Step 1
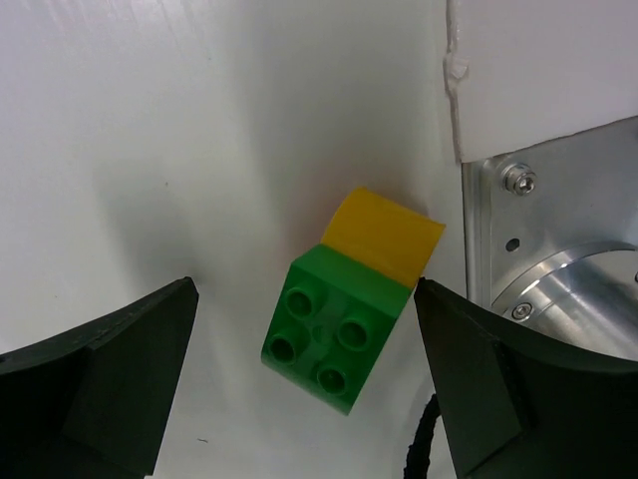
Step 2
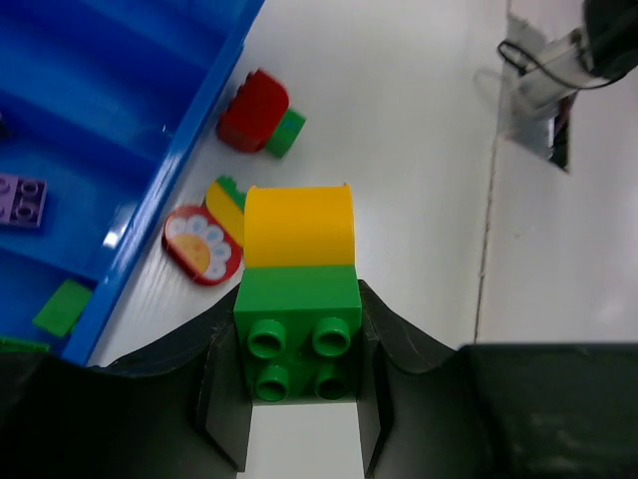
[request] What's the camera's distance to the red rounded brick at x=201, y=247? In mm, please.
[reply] 284 mm.
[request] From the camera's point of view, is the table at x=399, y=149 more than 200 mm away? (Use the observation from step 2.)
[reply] Yes.
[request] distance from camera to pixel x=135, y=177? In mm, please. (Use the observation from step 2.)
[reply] 283 mm.
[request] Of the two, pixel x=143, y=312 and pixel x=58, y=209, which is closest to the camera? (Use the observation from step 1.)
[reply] Pixel x=143, y=312.
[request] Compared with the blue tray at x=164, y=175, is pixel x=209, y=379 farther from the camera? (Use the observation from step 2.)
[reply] No.
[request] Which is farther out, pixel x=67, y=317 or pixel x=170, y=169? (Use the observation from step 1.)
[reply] Pixel x=67, y=317.
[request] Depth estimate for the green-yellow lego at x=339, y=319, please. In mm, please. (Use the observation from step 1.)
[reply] 113 mm.
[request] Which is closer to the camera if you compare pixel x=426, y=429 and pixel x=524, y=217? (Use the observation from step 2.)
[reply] Pixel x=426, y=429.
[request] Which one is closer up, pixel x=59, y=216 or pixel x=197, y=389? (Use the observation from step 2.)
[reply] Pixel x=197, y=389.
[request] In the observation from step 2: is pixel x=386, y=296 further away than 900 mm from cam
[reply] No.
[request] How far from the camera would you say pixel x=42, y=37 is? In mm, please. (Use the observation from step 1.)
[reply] 108 mm.
